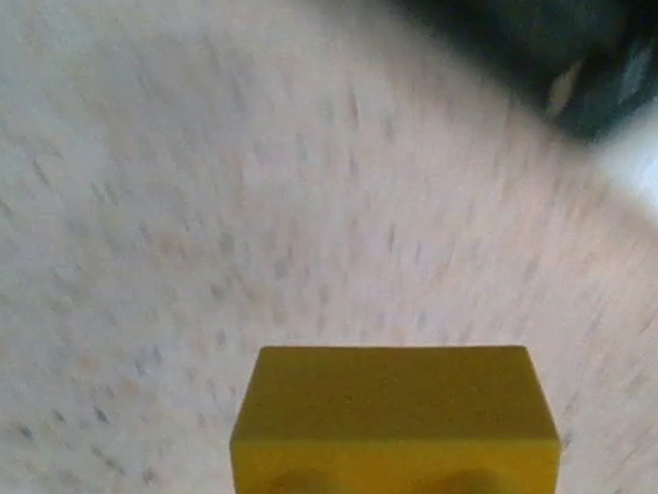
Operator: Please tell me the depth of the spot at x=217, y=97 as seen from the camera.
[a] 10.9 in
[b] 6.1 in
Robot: [b] 6.1 in
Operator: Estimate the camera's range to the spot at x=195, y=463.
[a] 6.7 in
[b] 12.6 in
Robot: [a] 6.7 in
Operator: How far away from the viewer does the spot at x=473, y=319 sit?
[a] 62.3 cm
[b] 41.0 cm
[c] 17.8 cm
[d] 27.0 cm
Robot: [c] 17.8 cm
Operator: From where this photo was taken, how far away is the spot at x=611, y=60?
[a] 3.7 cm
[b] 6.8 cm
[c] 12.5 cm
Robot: [c] 12.5 cm
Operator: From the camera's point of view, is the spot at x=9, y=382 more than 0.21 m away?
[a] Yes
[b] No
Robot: [b] No
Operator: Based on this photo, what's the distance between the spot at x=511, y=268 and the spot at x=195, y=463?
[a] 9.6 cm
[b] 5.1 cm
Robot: [a] 9.6 cm
